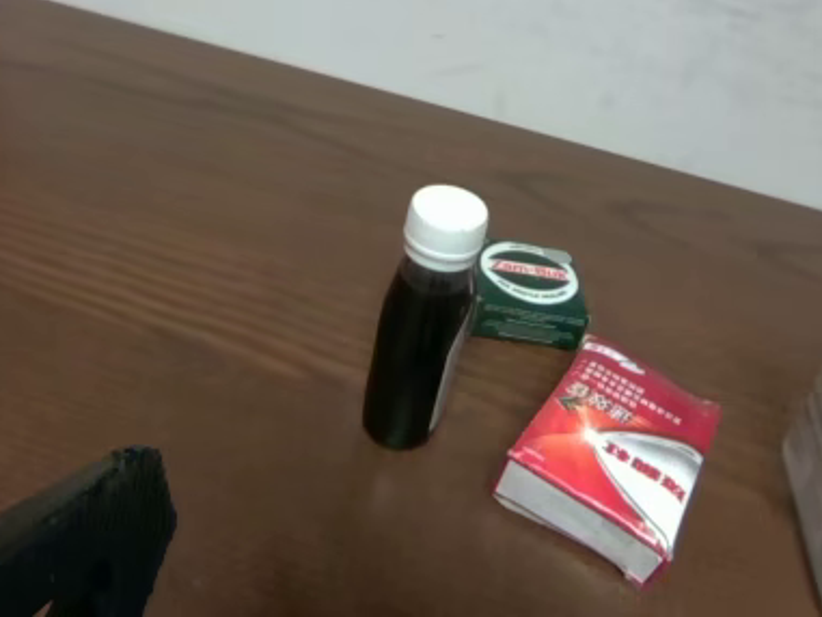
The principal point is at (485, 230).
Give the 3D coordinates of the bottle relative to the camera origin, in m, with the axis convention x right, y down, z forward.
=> (-0.023, 0.030, 0.264)
